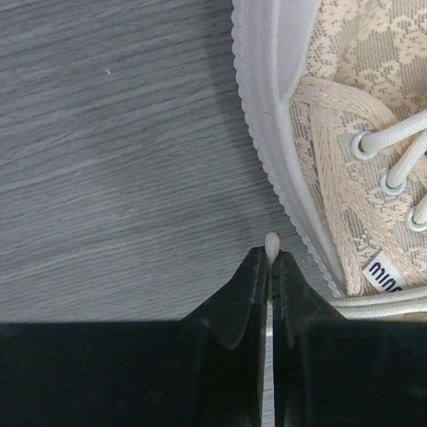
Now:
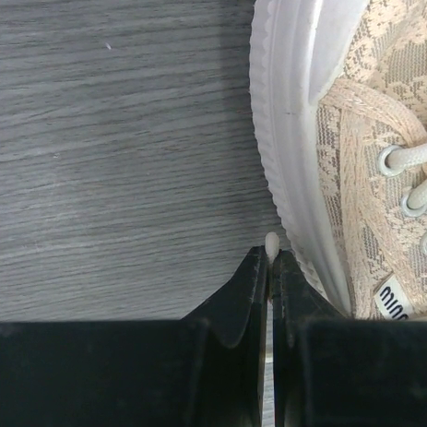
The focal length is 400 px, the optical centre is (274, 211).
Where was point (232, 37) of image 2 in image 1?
[215, 46]
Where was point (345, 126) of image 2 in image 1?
[315, 119]
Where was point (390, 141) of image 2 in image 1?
[360, 128]
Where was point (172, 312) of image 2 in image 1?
[197, 299]
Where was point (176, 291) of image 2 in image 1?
[198, 281]
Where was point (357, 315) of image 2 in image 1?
[349, 291]
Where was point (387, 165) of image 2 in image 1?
[361, 150]
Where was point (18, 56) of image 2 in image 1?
[36, 91]
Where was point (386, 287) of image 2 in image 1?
[376, 263]
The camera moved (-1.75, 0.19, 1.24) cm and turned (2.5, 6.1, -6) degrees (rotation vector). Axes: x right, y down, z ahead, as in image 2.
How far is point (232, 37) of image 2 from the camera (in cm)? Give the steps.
Same point in image 1: (215, 46)
Lens distortion: small
Without the rotation = (215, 46) rotated by (-2.5, -6.1, 6) degrees = (189, 56)
Shift in x = 189 - 232 = -43 px
Pixels from centre = 189 - 274 = -85 px
Depth = (focal length × move right - pixels from centre × move ahead) / shift = (400 × (-1.75) - (-85) × 1.24) / (-43) = (-700 - (-105.4)) / (-43) = -594.6 / (-43) = 13.8 cm
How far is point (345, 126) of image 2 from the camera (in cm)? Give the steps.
Same point in image 1: (315, 119)
Lens distortion: small
Without the rotation = (315, 119) rotated by (-2.5, -6.1, 6) degrees = (280, 140)
Shift in x = 280 - 345 = -65 px
Pixels from centre = 280 - 274 = 6 px
Depth = (focal length × move right - pixels from centre × move ahead) / shift = (400 × (-1.75) - 6 × 1.24) / (-65) = (-700 - 7.44) / (-65) = -707.44 / (-65) = 10.9 cm
